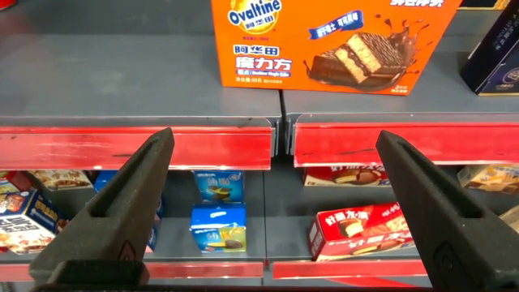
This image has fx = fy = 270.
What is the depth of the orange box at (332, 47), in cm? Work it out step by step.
Real size ≈ 17.1 cm
Edge pixels: (216, 47), (435, 47)
Size in pixels = 435 - 216 = 219 px
Distance from the camera = focal length × real size / size in pixels = 270 × 17.1 / 219 = 21.1 cm
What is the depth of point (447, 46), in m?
0.293
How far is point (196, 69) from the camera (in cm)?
26.9
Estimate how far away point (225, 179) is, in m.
0.496
